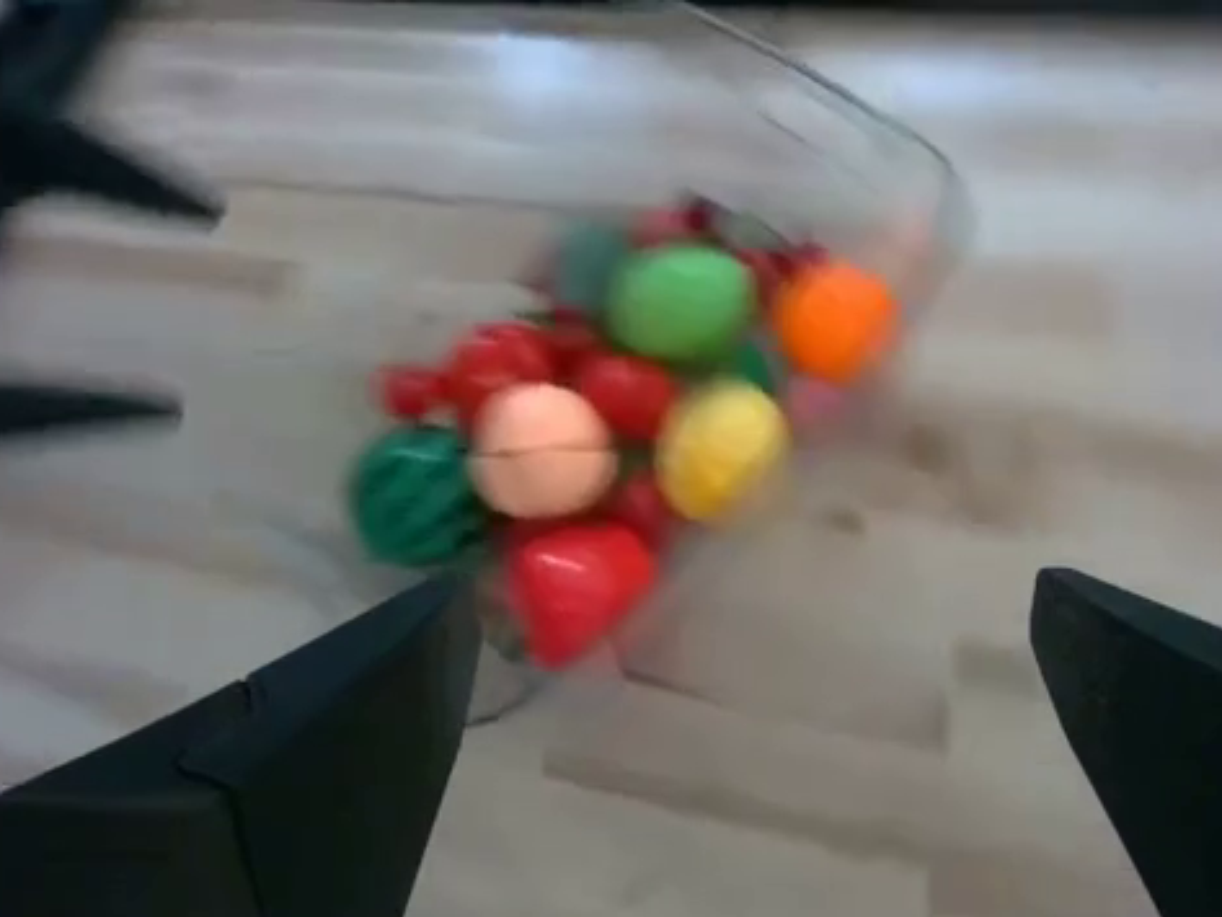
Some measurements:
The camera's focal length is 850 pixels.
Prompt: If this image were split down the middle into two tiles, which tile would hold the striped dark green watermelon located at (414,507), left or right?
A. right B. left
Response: B

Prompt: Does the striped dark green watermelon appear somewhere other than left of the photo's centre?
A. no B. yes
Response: A

